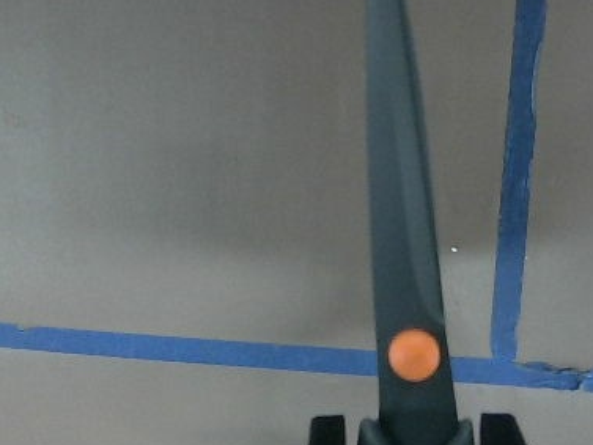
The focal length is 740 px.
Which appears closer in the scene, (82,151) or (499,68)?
(499,68)

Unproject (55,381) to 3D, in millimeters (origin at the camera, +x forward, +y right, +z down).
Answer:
(299, -93, 62)

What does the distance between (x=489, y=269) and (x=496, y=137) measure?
0.047 m

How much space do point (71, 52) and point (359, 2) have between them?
0.105m

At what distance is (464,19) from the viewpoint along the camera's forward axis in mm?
241

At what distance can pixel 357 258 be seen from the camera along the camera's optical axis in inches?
10.45

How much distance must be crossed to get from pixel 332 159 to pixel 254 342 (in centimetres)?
7.5

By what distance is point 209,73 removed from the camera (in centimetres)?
26.2

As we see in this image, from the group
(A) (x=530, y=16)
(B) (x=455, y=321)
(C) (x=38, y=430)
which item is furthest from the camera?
(C) (x=38, y=430)

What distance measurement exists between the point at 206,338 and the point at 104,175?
7.2 centimetres

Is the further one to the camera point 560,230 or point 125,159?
point 125,159

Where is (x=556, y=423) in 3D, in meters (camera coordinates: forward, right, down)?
(0.263, 0.095, 0.074)

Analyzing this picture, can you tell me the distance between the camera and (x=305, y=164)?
262mm

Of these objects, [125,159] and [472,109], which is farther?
[125,159]

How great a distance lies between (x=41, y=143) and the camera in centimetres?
28.0

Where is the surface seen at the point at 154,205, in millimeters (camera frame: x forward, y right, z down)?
(276, -52, -6)

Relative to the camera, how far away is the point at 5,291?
0.295m

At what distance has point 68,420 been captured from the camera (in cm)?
30.2

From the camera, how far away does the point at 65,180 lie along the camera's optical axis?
281 mm

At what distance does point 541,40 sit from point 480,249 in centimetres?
7.5

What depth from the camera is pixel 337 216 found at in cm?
26.4

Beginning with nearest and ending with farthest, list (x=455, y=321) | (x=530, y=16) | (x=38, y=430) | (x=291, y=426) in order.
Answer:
(x=530, y=16) → (x=455, y=321) → (x=291, y=426) → (x=38, y=430)

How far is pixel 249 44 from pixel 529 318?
138 mm
